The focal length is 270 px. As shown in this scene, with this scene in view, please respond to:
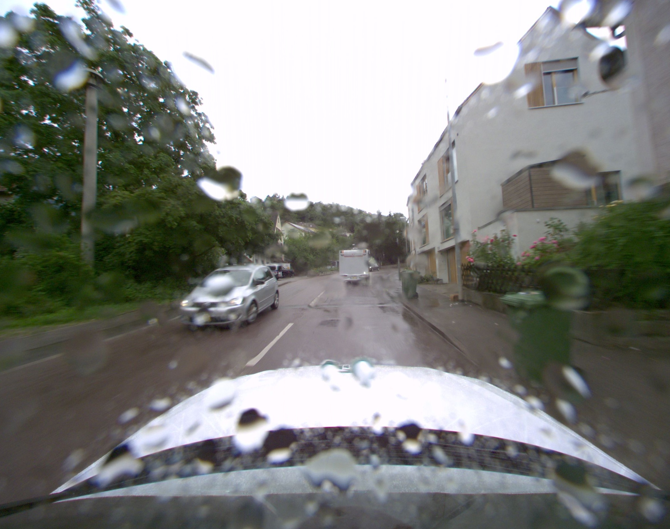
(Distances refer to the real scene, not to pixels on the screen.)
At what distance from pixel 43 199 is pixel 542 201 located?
2291 cm

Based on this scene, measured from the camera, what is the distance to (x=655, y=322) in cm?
409

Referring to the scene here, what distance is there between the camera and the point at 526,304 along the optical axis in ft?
10.2

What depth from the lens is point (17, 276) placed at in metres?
9.74

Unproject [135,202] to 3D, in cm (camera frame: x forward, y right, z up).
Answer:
(1169, -834, 257)

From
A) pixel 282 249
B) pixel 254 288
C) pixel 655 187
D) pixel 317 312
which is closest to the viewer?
pixel 655 187

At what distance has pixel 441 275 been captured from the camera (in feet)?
59.2

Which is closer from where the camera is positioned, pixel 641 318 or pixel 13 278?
pixel 641 318

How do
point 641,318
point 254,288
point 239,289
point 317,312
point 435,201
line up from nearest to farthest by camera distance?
point 641,318
point 239,289
point 254,288
point 317,312
point 435,201

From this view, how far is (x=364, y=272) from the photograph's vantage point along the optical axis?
1986 cm

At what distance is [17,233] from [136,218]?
11587 mm

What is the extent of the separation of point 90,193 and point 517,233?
19677mm

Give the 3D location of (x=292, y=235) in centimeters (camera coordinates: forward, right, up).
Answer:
(7025, -1093, 739)

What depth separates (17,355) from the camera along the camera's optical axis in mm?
4926

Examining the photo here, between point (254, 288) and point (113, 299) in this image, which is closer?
point (254, 288)

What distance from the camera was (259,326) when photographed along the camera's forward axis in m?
6.97

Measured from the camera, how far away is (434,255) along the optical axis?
19363 millimetres

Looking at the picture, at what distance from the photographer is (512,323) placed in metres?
3.45

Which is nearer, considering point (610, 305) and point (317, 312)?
point (610, 305)

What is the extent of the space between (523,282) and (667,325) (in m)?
2.54

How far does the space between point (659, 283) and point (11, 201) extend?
34075 mm

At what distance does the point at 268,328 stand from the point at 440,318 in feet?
14.0

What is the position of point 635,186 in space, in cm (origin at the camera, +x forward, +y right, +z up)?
(478, 559, 143)
